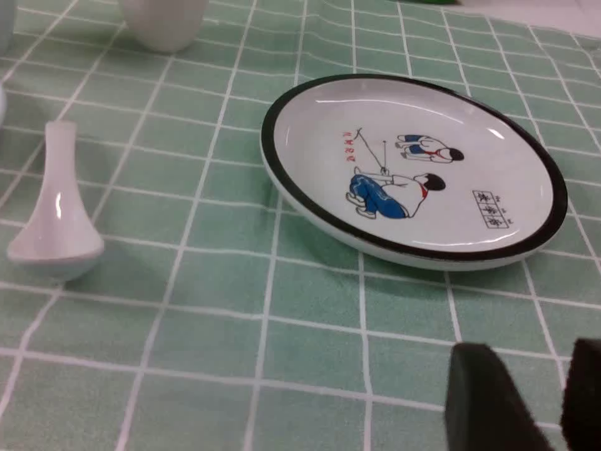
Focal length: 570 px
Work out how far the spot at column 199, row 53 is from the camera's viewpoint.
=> 456 mm
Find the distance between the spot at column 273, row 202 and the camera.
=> 336 mm
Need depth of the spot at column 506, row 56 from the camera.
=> 540 mm
